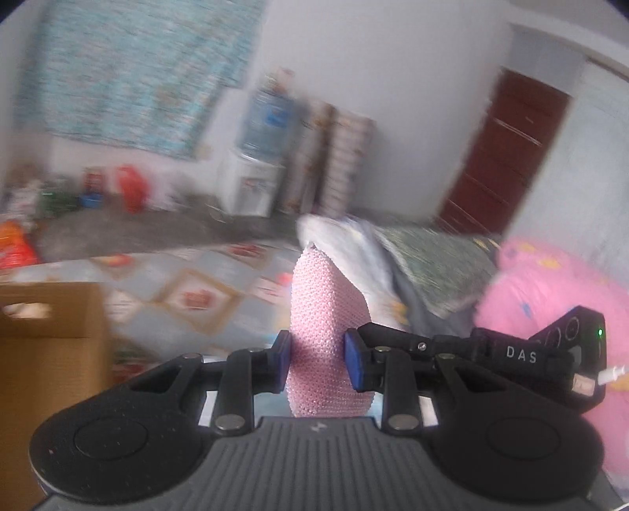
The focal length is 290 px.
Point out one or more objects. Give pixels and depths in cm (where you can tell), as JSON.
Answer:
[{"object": "pink mesh sponge", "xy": [322, 315]}, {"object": "cardboard box", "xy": [51, 338]}, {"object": "pink quilt", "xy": [550, 283], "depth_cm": 63.1}, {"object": "water dispenser", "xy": [256, 165]}, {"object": "brown door", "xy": [511, 149], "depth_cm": 209.2}, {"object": "patterned floor mat", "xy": [189, 283], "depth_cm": 50.8}]

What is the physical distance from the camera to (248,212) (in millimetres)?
1755

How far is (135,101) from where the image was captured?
117.6 cm

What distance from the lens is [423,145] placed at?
2242mm

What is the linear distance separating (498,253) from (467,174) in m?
1.830

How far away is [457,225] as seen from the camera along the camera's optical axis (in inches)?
106.61

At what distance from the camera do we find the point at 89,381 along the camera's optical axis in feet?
0.679

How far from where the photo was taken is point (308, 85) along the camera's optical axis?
1561mm

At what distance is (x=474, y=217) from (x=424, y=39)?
1.703 metres

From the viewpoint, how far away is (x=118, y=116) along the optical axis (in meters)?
1.175

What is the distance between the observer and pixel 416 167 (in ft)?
7.767

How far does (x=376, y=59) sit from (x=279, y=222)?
4.345 ft

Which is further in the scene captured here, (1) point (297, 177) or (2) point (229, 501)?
(1) point (297, 177)

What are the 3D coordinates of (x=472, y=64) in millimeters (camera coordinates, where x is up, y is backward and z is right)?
(1815, -1843, 1373)

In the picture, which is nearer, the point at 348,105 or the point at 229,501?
the point at 229,501

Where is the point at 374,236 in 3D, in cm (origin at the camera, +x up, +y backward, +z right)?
(8.6, -73.5, 14.5)

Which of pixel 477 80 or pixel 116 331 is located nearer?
pixel 116 331

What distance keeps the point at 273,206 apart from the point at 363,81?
106.8cm
